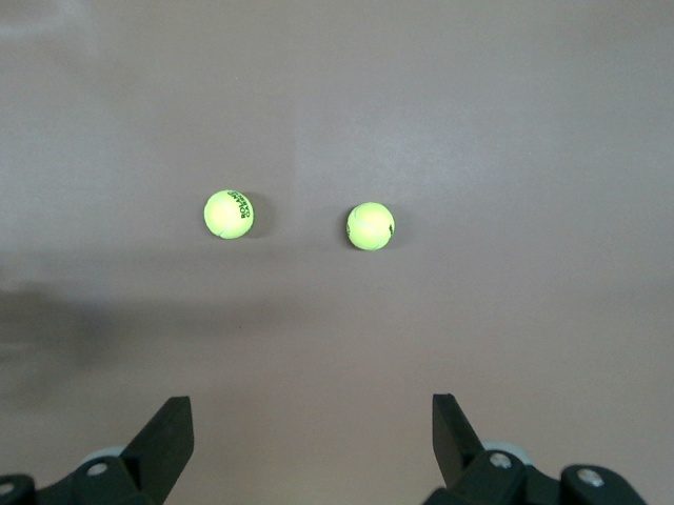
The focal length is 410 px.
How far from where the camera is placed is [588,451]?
2.219 ft

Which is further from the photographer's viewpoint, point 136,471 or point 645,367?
point 645,367

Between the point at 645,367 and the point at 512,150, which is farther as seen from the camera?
the point at 645,367

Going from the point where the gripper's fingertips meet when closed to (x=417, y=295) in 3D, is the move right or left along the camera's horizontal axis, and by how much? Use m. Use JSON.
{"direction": "right", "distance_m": 0.132}

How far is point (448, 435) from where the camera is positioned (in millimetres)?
126

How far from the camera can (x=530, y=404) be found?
26.10 inches

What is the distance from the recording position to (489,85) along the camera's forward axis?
59.2 centimetres

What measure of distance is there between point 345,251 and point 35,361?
51.9 centimetres

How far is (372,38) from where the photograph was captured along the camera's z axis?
58.0 cm

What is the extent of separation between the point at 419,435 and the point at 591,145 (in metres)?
0.526

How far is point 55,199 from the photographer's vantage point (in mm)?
603

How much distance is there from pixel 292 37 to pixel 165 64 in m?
0.186

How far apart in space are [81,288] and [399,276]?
19.30 inches

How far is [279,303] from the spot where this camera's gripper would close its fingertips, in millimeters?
476

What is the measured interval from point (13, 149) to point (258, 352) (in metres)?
0.470

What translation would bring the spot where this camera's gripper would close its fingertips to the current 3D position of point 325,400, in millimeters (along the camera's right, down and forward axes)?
(-11, 176, 492)

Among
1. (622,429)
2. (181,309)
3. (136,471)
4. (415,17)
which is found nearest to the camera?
(136,471)

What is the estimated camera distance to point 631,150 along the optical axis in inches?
23.96

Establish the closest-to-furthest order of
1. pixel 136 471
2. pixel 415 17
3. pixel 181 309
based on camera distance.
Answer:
1. pixel 136 471
2. pixel 415 17
3. pixel 181 309

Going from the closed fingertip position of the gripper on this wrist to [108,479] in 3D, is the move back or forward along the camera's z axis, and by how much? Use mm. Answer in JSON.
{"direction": "back", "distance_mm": 64}

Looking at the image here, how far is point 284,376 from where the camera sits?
0.648 metres

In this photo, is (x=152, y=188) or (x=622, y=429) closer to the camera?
(x=152, y=188)

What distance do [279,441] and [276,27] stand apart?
0.635m

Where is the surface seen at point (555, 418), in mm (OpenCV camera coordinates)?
(356, 271, 667)

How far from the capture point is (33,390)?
64.3 centimetres

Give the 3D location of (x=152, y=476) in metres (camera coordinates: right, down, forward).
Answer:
(-0.055, 0.065, 0.118)

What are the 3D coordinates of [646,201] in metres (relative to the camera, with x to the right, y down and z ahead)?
(0.471, -0.081, 0.619)
